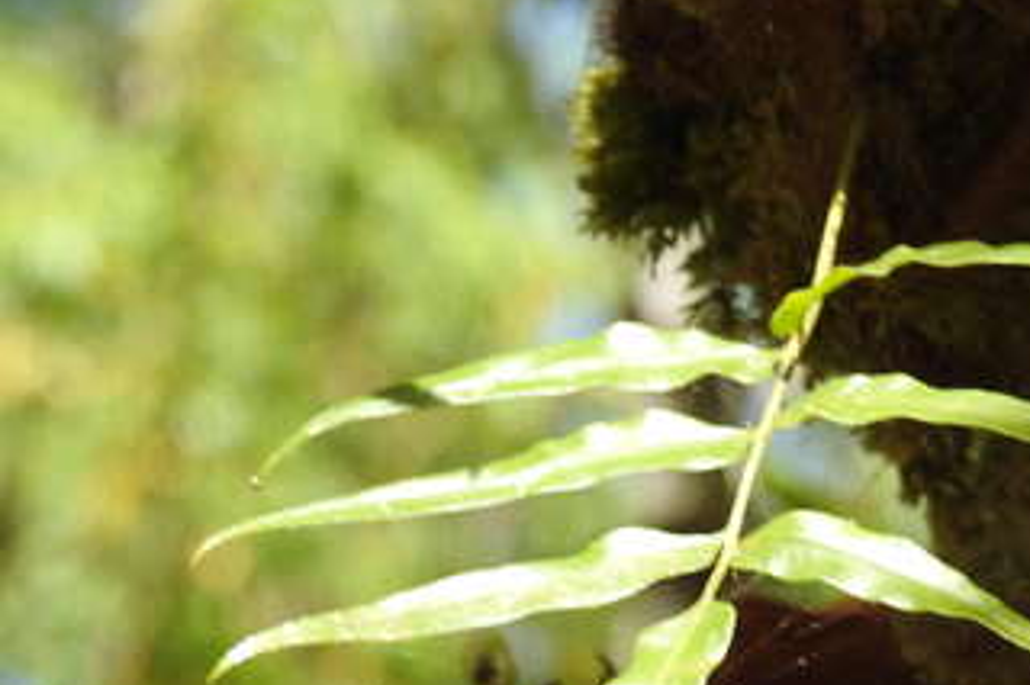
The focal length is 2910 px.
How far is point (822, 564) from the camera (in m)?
0.406
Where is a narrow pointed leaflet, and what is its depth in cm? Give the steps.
Location: (523, 474)
Edge pixels: (201, 545), (741, 429)
Apparent span = √((741 − 201)² + (545 − 429)²) = 552 px
Real span ≈ 8.1 cm
Depth = focal length × real span ÷ apparent span = 2910 × 8.1 ÷ 552 = 42.7 cm
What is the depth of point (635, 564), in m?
0.411
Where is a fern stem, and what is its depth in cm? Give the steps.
Location: (783, 371)
Edge pixels: (700, 602), (861, 114)
Apparent span = √((861 − 700)² + (602 − 114)²) = 514 px
Real span ≈ 7.9 cm
Depth = focal length × real span ÷ apparent span = 2910 × 7.9 ÷ 514 = 44.7 cm
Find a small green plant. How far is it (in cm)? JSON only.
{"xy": [680, 554], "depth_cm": 41.3}
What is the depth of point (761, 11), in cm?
46.9
